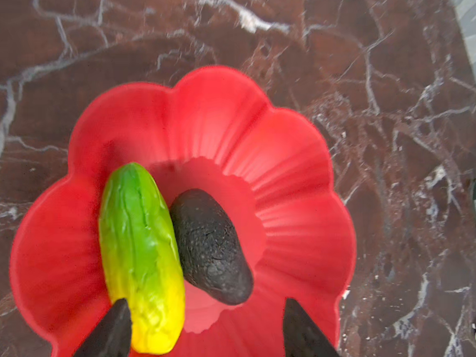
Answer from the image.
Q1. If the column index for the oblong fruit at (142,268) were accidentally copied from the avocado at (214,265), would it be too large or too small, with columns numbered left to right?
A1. Too large

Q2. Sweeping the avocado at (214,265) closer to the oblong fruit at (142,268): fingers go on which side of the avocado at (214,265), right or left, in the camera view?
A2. Right

